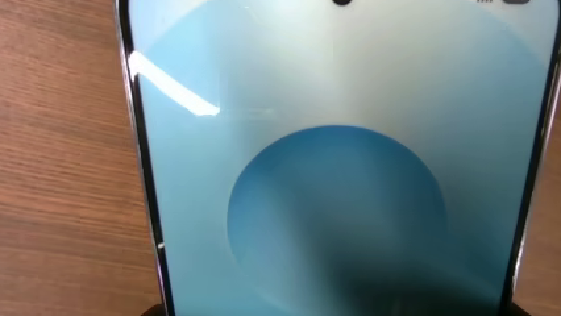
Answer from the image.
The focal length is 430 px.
Operator: How far is the spot at pixel (196, 12) from me, looking through this camera?
A) 3.4 cm B) 7.0 cm
Robot: B
Operator: What depth does the camera see the spot at pixel (519, 291) at?
A) 16.1 cm B) 8.4 cm C) 31.1 cm D) 4.3 cm
Robot: C
Operator: Checking: how far is the spot at pixel (308, 260) from the spot at pixel (70, 277)?
A) 10.4 cm B) 22.2 cm
Robot: B
Operator: Depth ordering question: the spot at pixel (532, 252) in front of the spot at pixel (308, 260) relative to the camera?
A) Yes B) No
Robot: B
Operator: Which is nearer to the camera, would you say: the spot at pixel (174, 308) or the spot at pixel (25, 244)?
A) the spot at pixel (25, 244) B) the spot at pixel (174, 308)
Robot: B
